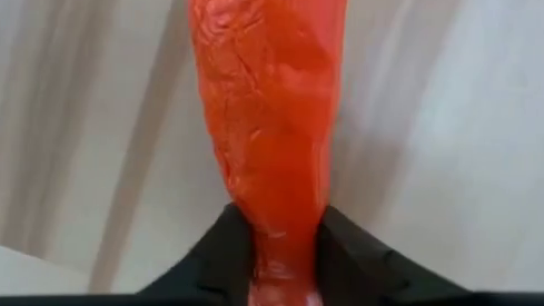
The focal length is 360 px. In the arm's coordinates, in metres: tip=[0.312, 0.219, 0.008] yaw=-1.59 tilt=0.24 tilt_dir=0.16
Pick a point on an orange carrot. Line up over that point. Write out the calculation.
Orange carrot: pixel (268, 89)
Going straight down, the gripper lands at: (279, 220)
Gap right in the picture ≈ -0.004 m
Gap up in the picture ≈ 0.038 m
Picture right, in the arm's axes = (cos(yaw), sin(yaw)) = (cos(-1.59), sin(-1.59)) = (-0.019, -1.000)
Picture up, in the arm's axes = (-sin(yaw), cos(yaw)) = (1.000, -0.019)
Move = gap right × picture right + gap up × picture up = -0.004 × (-0.019, -1.000) + 0.038 × (1.000, -0.019) = (0.038, 0.003) m
Target = tip + move = (0.312, 0.219) + (0.038, 0.003) = (0.350, 0.222) m
Distance to move = √(0.038² + 0.003²) = 0.038 m
Lined up before the move (within 0.02 m)? 0.038 ≥ 0.02, so no
